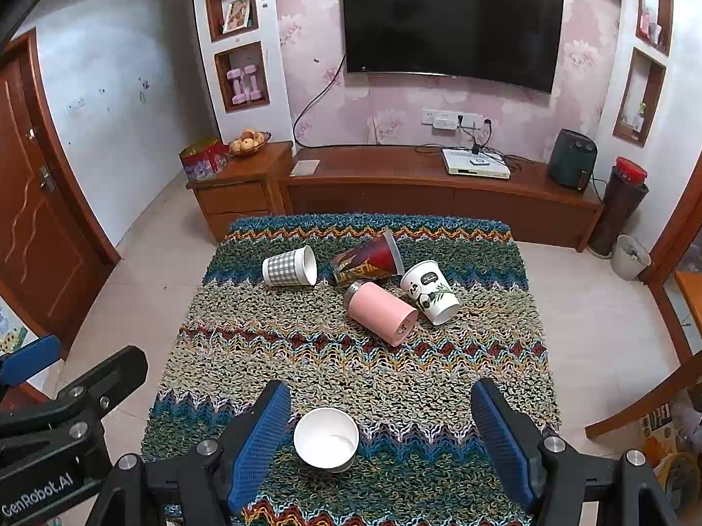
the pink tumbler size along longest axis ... 114 mm
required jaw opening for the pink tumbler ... 61 mm
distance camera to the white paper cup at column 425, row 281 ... 463 mm
